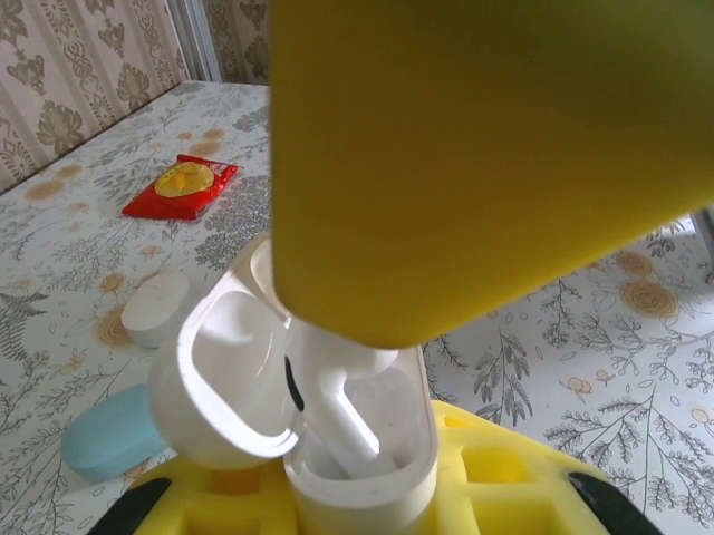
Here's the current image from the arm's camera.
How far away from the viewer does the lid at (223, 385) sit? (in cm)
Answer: The depth is 5.5 cm.
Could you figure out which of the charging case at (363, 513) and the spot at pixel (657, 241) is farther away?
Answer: My answer is the spot at pixel (657, 241).
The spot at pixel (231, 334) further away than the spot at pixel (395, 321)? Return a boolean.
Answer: true
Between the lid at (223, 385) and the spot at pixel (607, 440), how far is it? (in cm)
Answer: Around 26.6 cm, point to point.
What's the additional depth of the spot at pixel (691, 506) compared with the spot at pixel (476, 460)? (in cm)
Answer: It's 15.5 cm deeper.
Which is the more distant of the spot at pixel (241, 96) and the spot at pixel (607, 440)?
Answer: Farther: the spot at pixel (241, 96)
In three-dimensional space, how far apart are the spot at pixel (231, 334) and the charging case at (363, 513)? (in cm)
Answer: I get 3.0 cm.
